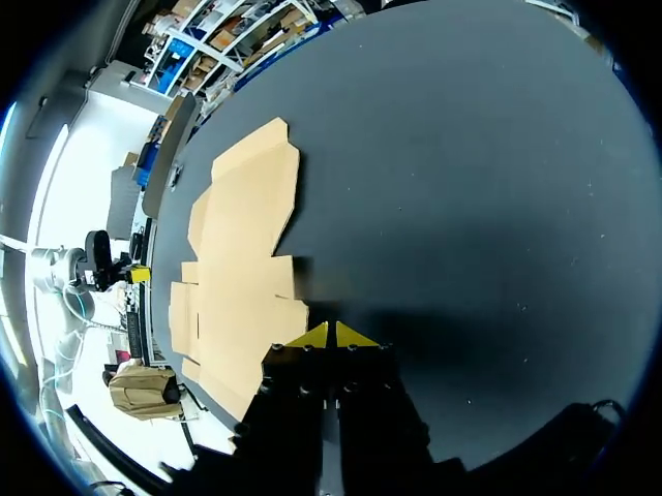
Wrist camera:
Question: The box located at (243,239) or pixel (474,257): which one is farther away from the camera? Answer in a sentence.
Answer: Between pixel (474,257) and the box located at (243,239), the one that lies farther from the camera is the box located at (243,239).

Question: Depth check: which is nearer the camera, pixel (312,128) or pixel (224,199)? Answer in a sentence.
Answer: In this photo, of pixel (312,128) and pixel (224,199), the one closer to the camera is pixel (312,128).

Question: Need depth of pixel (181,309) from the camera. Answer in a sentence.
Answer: From the viewpoint of this photo, pixel (181,309) is 12.5 inches away.

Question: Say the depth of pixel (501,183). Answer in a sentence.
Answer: The camera sees pixel (501,183) at a depth of 4.3 inches.

